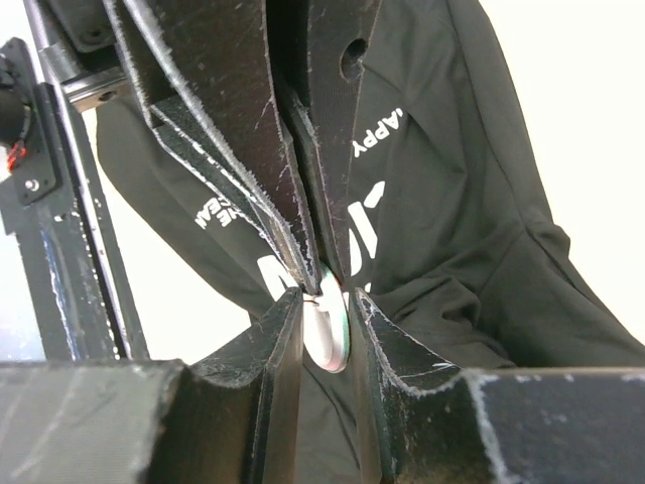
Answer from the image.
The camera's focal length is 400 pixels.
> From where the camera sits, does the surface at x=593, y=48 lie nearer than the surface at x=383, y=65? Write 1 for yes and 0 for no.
1
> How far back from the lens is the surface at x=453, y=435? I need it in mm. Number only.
41
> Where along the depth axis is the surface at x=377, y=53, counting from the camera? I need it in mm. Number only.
316
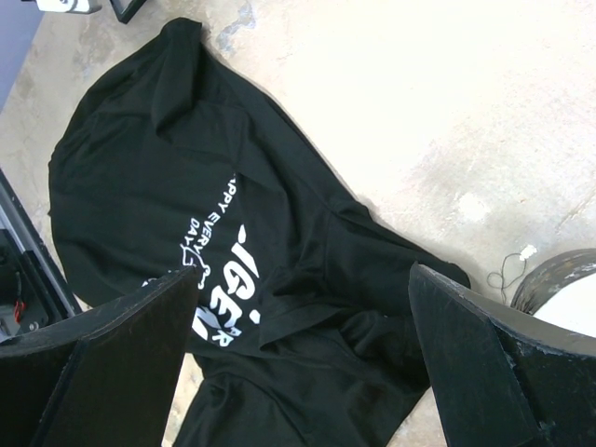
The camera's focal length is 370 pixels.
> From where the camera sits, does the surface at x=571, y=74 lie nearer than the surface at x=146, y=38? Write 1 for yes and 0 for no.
1
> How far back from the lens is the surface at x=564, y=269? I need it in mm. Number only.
215
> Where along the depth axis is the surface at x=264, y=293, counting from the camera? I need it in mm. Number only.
296
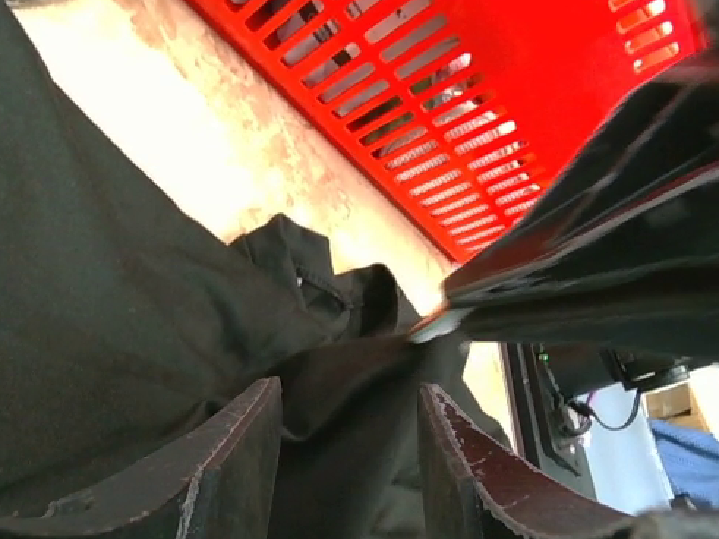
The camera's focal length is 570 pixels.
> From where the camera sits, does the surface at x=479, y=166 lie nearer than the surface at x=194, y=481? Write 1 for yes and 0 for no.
0
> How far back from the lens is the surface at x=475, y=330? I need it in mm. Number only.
157
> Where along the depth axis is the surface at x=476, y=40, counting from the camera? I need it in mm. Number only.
331
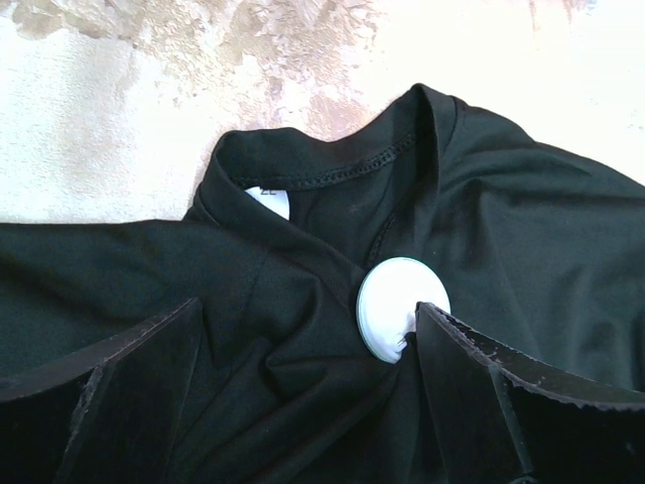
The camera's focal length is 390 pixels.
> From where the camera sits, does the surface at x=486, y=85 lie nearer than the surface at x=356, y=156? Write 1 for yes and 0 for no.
0
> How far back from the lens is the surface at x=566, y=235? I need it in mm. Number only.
187
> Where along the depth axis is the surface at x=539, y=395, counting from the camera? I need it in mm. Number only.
66
